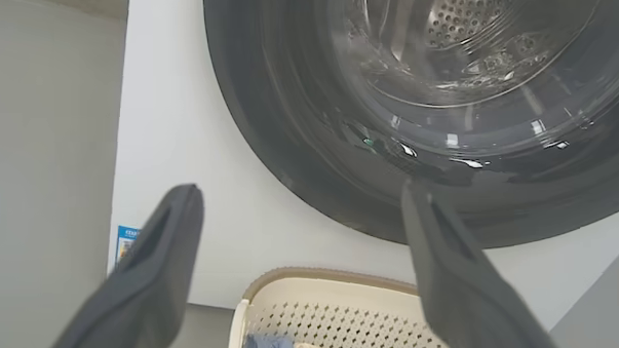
Input: Distance of the door at (277, 85) from the lens?
a) 146.0 cm
b) 77.4 cm
c) 41.1 cm
d) 275.3 cm
Output: c
Input: Distance of point (56, 235) from the lens?
a) 67.5 cm
b) 33.2 cm
Output: a
Input: Distance of point (491, 36) from the lens?
a) 47.3 cm
b) 75.3 cm
Output: a
Input: Distance of point (460, 131) from the lens?
a) 51.3 cm
b) 24.2 cm
Output: a
